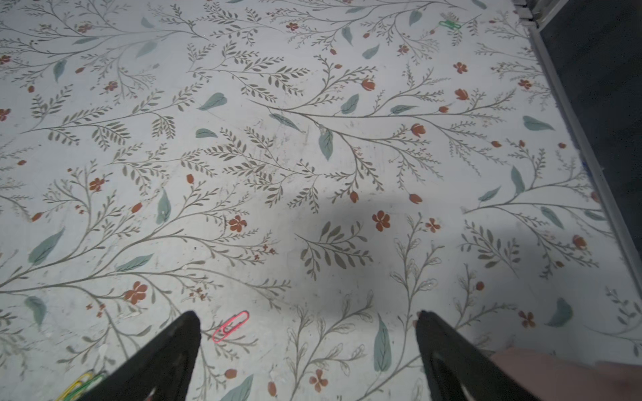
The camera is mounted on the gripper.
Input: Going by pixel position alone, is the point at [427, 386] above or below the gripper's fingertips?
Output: below
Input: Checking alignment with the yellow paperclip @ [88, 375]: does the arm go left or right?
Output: left
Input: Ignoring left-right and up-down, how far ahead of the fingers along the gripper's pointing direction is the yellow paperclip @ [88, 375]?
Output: 2.5 centimetres
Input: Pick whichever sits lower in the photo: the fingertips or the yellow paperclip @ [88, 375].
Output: the yellow paperclip @ [88, 375]
